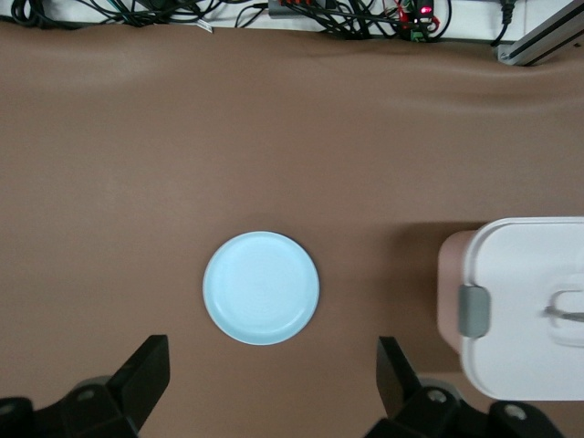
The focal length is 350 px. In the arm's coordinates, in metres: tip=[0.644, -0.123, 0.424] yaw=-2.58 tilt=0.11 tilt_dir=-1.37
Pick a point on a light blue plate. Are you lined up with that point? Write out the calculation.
Light blue plate: pixel (260, 283)
Going straight down, the gripper lands at: (279, 264)
Error right in the image ≈ -0.033 m
Error up in the image ≈ -0.031 m
Image right, in the arm's axes = (cos(yaw), sin(yaw)) = (cos(-2.58), sin(-2.58)) = (-0.846, -0.533)
Image up, in the arm's axes = (-sin(yaw), cos(yaw)) = (0.533, -0.846)
Move = error right × image right + error up × image up = -0.033 × (-0.846, -0.533) + (-0.031) × (0.533, -0.846) = (0.011, 0.044) m
Target = tip + move = (0.644, -0.123) + (0.011, 0.044) = (0.655, -0.079) m
Length of the move = √(0.011² + 0.044²) = 0.045 m
Lined up (within 0.02 m)? 0.045 ≥ 0.02, so no
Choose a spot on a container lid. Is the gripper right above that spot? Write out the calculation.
Container lid: pixel (522, 292)
Going straight down, the gripper lands at: (279, 264)
Error right in the image ≈ 0.310 m
Error up in the image ≈ -0.029 m
Image right, in the arm's axes = (cos(yaw), sin(yaw)) = (cos(-2.58), sin(-2.58)) = (-0.846, -0.533)
Image up, in the arm's axes = (-sin(yaw), cos(yaw)) = (0.533, -0.846)
Move = error right × image right + error up × image up = 0.310 × (-0.846, -0.533) + (-0.029) × (0.533, -0.846) = (-0.278, -0.141) m
Target = tip + move = (0.644, -0.123) + (-0.278, -0.141) = (0.366, -0.264) m
Length of the move = √((-0.278)² + (-0.141)²) = 0.312 m
Lined up (within 0.02 m)? 0.312 ≥ 0.02, so no
